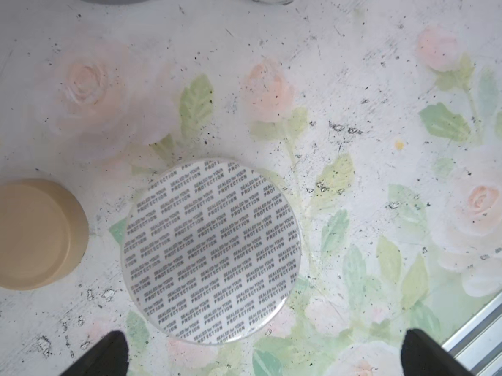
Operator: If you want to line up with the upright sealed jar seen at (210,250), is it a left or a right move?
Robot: left
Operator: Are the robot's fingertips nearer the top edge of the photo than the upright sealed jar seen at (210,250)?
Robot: no
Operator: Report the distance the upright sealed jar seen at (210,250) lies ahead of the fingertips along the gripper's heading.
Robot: 44 mm
